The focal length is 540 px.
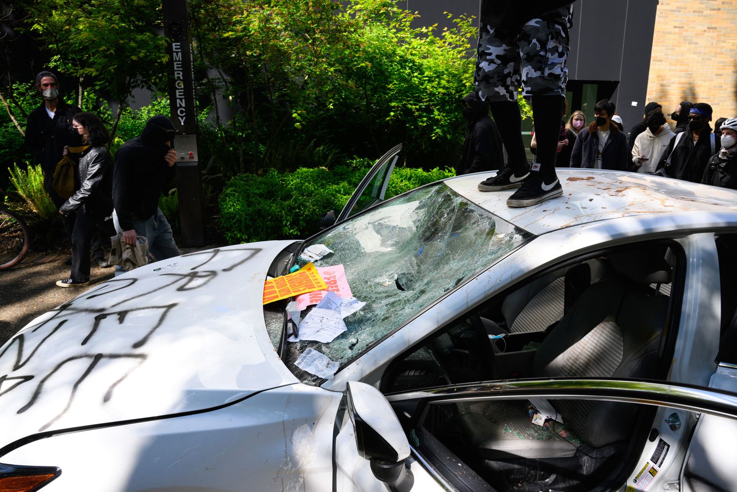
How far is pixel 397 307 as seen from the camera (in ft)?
6.47

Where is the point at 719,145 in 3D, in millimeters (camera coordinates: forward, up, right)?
(5824, 1088, 3802)

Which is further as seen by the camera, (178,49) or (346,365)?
(178,49)

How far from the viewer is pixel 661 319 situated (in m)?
2.12

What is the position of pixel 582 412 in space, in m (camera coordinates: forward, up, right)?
(2.14, -0.66, 0.85)

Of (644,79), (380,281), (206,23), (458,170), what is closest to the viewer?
(380,281)

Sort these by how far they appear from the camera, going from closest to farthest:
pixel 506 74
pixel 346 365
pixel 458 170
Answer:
1. pixel 346 365
2. pixel 506 74
3. pixel 458 170

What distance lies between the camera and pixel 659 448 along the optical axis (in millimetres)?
1739

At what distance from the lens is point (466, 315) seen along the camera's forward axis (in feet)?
5.69

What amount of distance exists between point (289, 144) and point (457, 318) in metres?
7.31

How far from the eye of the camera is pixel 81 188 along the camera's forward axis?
5.04 metres

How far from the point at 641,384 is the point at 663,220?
28.6 inches

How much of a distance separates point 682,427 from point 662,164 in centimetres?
590

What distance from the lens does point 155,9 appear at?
22.9ft

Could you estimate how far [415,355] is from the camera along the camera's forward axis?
2049 millimetres

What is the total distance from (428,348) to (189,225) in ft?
16.3

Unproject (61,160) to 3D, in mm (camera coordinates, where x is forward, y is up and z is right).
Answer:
(5359, 852, -3056)

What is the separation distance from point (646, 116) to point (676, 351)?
6186 mm

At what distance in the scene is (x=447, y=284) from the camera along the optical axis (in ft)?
6.23

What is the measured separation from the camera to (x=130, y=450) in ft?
5.21

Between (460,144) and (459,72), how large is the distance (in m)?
1.26

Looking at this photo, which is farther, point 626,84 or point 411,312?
point 626,84

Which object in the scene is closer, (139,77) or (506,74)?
(506,74)
